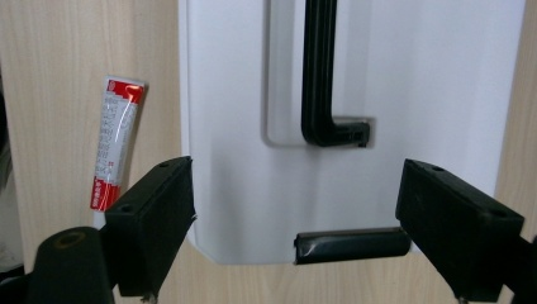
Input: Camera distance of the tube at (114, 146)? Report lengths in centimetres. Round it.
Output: 24 centimetres
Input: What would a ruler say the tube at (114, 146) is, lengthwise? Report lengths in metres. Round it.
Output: 0.12 metres
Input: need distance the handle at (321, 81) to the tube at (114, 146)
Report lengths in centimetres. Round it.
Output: 20 centimetres
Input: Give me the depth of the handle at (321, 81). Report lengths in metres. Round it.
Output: 0.12 metres
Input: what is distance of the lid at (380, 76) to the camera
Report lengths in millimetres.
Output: 139 millimetres
